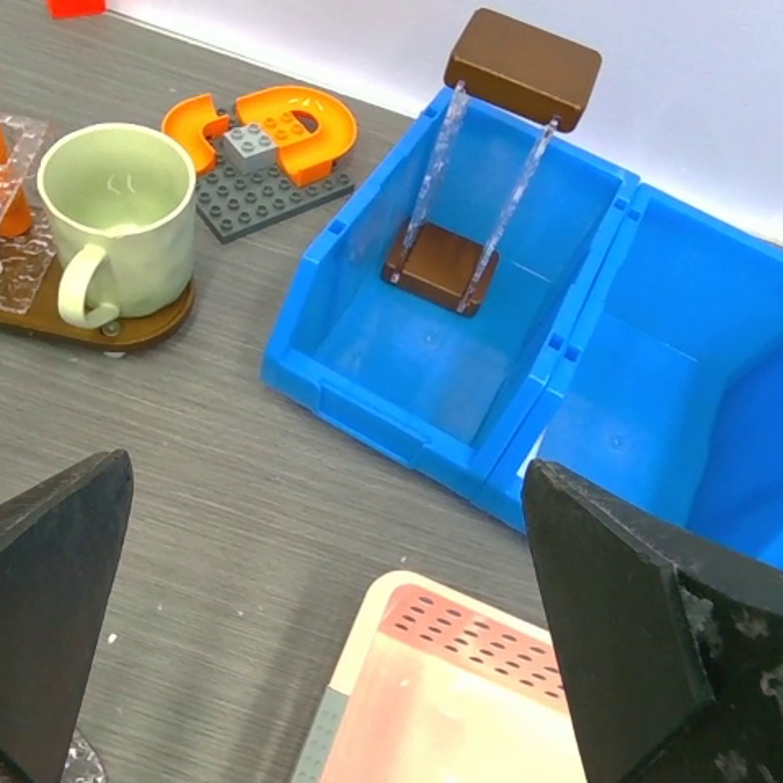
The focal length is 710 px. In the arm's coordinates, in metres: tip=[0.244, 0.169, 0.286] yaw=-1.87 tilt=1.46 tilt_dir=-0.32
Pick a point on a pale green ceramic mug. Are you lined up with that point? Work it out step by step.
Pale green ceramic mug: pixel (116, 172)
Where the gripper would land if lowered vertically: (261, 701)
Error right in the picture ≈ -0.111 m
Error up in the picture ≈ 0.290 m
Picture right, in the arm's axes = (cos(yaw), sin(yaw)) = (cos(-1.87), sin(-1.87)) = (-0.295, -0.956)
Picture up, in the arm's axes = (-sin(yaw), cos(yaw)) = (0.956, -0.295)
Move = error right × picture right + error up × picture up = -0.111 × (-0.295, -0.956) + 0.290 × (0.956, -0.295) = (0.310, 0.021) m
New position = tip + move = (0.244, 0.169) + (0.310, 0.021) = (0.554, 0.190) m
Length of the move = √(0.310² + 0.021²) = 0.311 m
Lined up (within 0.02 m)? 0.311 ≥ 0.02, so no
